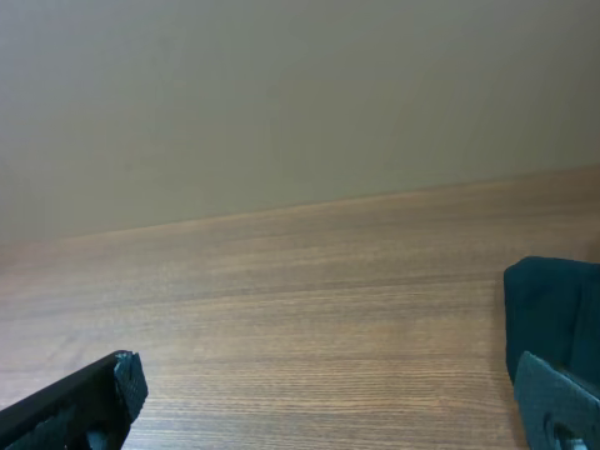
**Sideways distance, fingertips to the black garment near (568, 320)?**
0.170 metres to the right

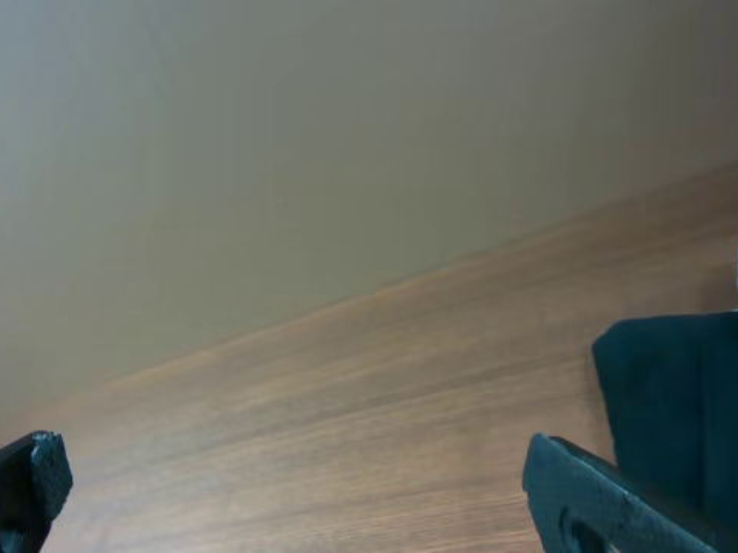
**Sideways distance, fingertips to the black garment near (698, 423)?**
0.207 metres to the right

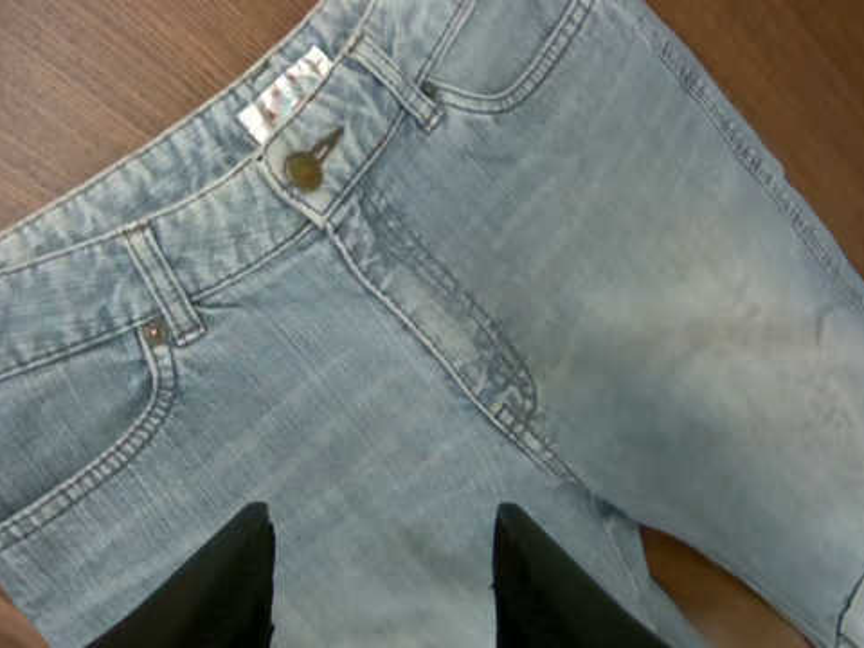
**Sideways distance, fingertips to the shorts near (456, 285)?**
0.034 metres to the right

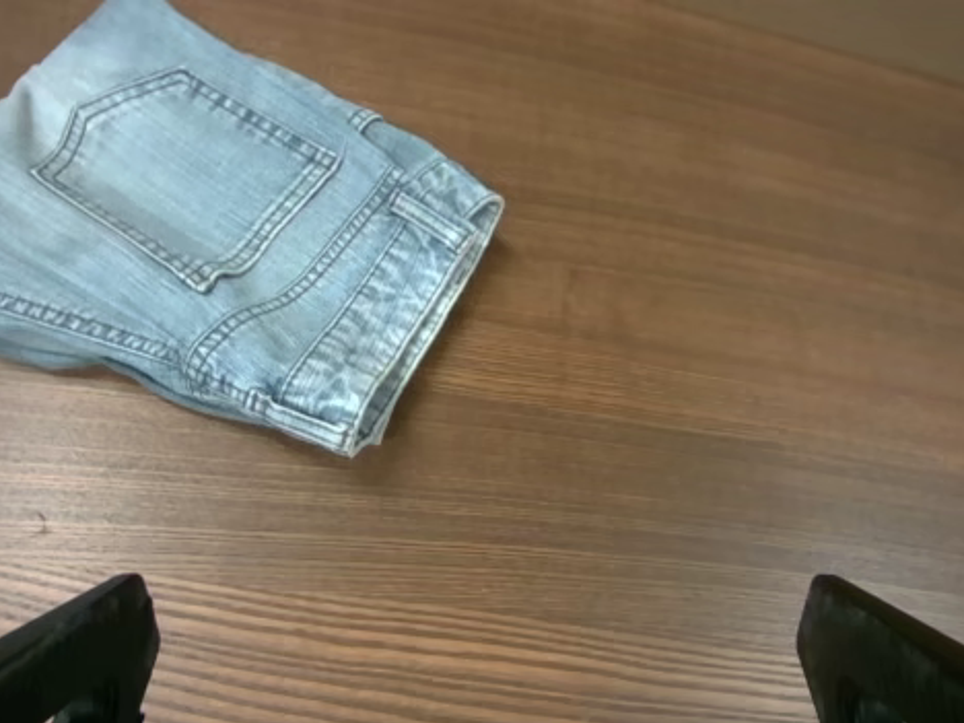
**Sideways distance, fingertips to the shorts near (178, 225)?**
0.166 metres to the left

